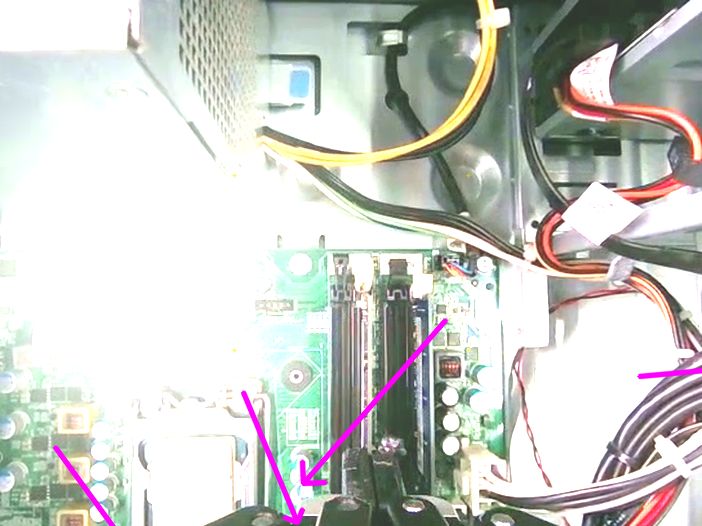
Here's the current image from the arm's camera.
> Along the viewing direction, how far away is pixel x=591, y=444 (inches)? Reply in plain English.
Along the camera's viewing axis, pixel x=591, y=444 is 8.6in out.
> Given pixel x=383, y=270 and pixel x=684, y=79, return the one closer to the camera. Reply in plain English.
Of pixel x=383, y=270 and pixel x=684, y=79, the one in front from the camera's view is pixel x=684, y=79.
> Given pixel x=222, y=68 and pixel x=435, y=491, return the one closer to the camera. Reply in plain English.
Between pixel x=222, y=68 and pixel x=435, y=491, the one that comes first in depth is pixel x=222, y=68.
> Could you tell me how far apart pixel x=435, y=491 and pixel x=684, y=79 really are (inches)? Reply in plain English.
Going straight from pixel x=435, y=491 to pixel x=684, y=79 covers 6.3in.
